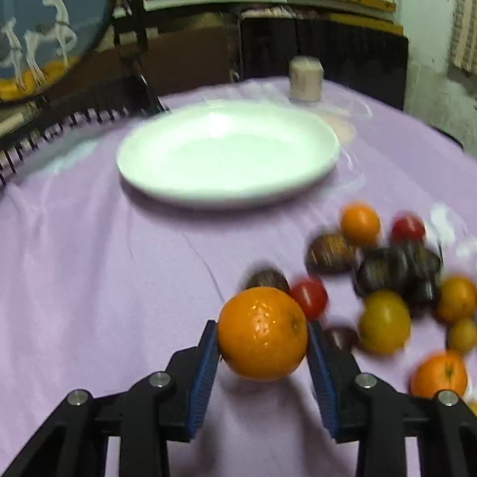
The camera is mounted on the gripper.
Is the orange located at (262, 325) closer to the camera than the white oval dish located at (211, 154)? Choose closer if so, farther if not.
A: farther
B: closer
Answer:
B: closer
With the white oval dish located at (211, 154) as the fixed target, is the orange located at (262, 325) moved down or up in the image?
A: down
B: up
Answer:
B: up
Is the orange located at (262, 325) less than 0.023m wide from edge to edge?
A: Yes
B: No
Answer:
B: No
